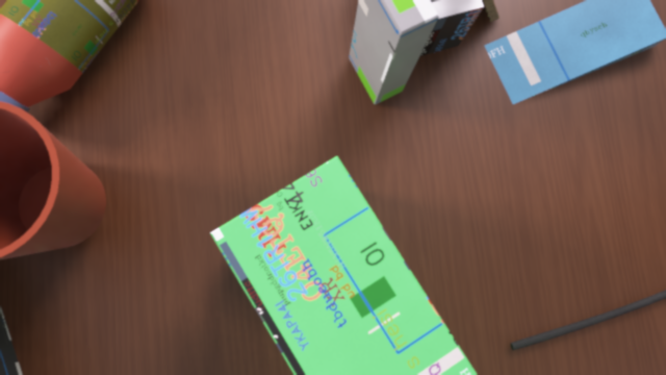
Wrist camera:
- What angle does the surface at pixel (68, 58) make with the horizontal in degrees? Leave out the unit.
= 69
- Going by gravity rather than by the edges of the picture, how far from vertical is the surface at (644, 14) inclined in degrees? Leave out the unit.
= 82
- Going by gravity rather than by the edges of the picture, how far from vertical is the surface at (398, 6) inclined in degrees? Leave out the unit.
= 90
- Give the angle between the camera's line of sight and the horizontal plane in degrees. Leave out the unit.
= 81
